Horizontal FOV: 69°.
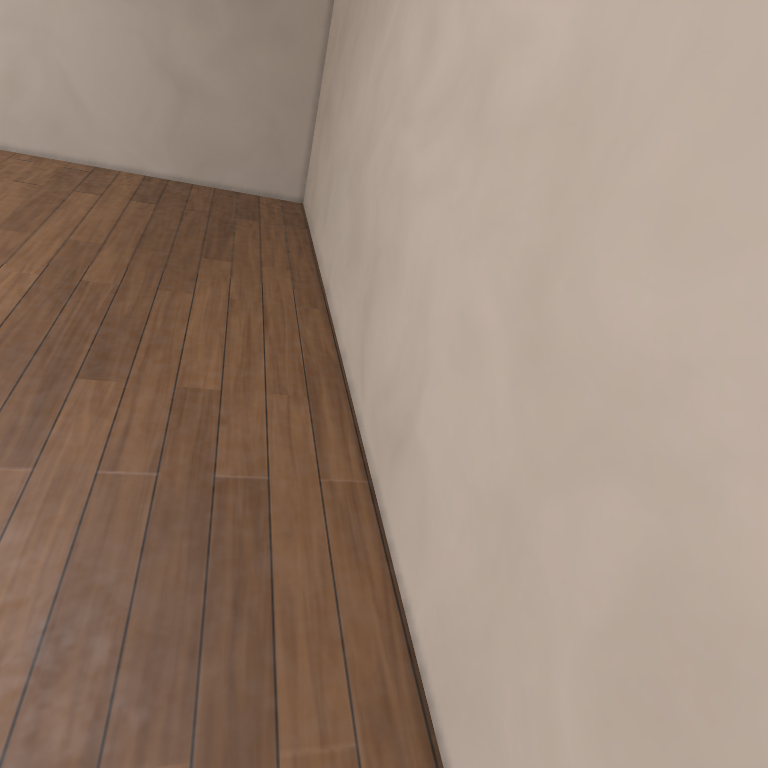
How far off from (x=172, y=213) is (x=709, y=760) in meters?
2.937

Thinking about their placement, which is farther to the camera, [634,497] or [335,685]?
[335,685]

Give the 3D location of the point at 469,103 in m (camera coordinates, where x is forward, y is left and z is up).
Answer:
(1.051, -0.162, 0.532)

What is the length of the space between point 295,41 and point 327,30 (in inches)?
7.18

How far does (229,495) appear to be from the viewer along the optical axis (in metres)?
1.308

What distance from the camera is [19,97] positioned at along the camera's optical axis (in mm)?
2892

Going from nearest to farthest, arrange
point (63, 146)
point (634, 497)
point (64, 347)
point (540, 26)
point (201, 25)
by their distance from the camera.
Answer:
1. point (634, 497)
2. point (540, 26)
3. point (64, 347)
4. point (201, 25)
5. point (63, 146)

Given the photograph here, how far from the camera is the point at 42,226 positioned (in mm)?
2314

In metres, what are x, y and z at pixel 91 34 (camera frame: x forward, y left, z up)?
(2.803, 1.480, 1.768)

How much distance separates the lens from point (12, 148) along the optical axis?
301.2 cm

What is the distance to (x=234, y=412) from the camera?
5.162 ft

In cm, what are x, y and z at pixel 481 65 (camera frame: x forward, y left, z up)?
(101.3, -17.8, 58.2)

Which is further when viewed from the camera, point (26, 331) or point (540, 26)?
point (26, 331)

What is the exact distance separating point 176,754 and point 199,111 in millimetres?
3138

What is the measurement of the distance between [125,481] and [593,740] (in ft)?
3.530

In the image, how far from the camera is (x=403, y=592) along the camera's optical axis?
1169 mm

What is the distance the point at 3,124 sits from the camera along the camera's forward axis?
294.4 cm

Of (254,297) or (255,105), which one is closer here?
(254,297)

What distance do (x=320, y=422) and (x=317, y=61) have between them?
2380 millimetres

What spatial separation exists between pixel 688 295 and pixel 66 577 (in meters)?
1.121

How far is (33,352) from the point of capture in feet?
5.221

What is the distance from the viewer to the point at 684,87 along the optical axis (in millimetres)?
540

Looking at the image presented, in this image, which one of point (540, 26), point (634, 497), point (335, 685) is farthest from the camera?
point (335, 685)
